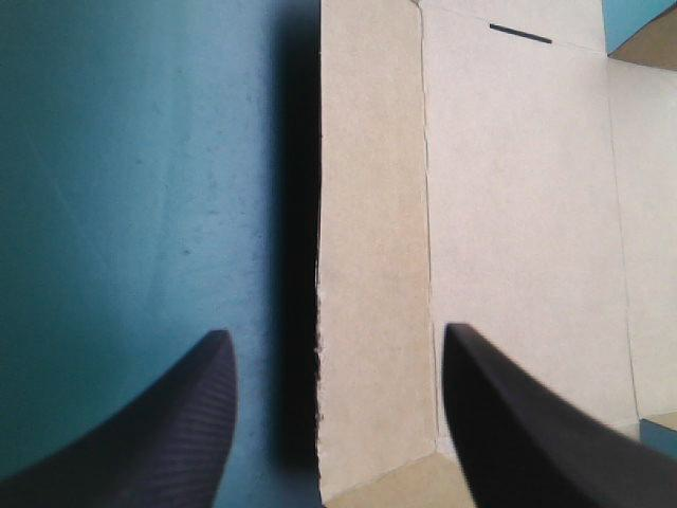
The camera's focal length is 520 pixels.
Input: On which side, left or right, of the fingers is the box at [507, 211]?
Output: Should be right.
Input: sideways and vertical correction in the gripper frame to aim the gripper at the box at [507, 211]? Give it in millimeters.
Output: Shift 119 millimeters to the right and 45 millimeters down.
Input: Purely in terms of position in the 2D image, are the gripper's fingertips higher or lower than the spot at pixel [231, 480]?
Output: The gripper's fingertips are higher in the 2D image.
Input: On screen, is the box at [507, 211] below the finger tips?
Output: No.
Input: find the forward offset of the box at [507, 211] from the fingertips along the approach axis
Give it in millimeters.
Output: The box at [507, 211] is 238 millimeters ahead.
